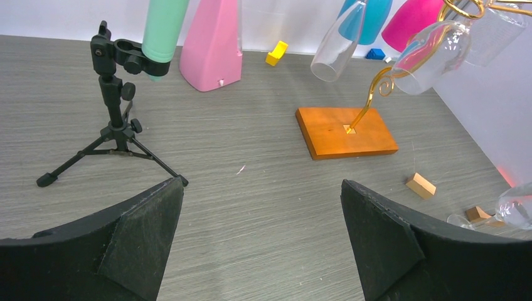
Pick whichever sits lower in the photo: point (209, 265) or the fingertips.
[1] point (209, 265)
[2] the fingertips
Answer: [1]
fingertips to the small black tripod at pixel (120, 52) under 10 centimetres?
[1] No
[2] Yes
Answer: [1]
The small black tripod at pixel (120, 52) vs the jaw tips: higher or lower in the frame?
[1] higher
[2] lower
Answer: [1]
